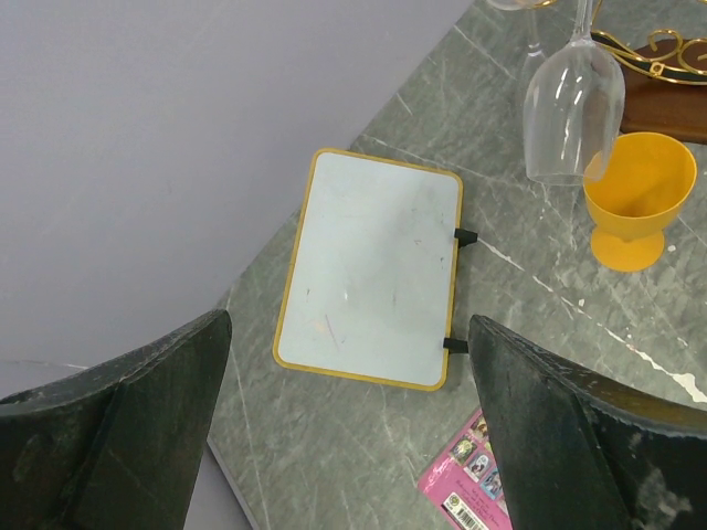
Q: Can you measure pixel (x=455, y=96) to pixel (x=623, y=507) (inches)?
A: 27.7
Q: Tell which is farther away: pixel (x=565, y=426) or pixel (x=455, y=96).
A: pixel (x=455, y=96)
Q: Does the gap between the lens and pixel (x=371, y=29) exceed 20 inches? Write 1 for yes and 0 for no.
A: 1
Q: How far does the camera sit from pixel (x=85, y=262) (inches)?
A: 23.0
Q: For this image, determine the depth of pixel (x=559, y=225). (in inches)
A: 21.6
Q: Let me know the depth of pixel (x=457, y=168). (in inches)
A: 25.3
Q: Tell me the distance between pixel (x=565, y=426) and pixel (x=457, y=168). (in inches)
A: 23.7
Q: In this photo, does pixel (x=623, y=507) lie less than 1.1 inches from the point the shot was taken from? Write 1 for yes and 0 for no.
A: 0
